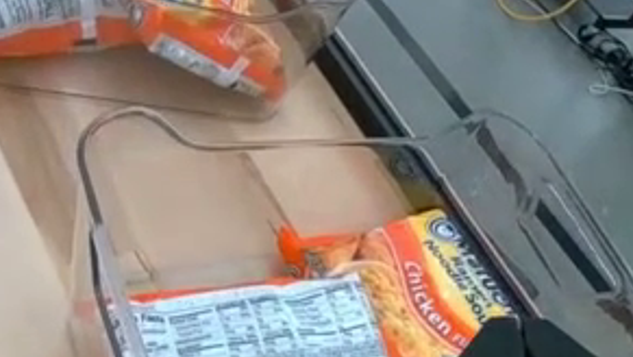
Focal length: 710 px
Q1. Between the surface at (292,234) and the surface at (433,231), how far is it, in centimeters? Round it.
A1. My estimate is 9 centimeters.

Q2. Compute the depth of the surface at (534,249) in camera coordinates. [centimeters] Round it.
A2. I'd estimate 40 centimeters.

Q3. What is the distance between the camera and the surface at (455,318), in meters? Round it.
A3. Around 0.38 meters.

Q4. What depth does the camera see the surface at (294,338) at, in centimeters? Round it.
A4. 33 centimeters, roughly.

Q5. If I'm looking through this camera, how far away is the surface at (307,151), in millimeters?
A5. It's 495 millimeters away.

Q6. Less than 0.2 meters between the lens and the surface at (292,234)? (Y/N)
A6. N.

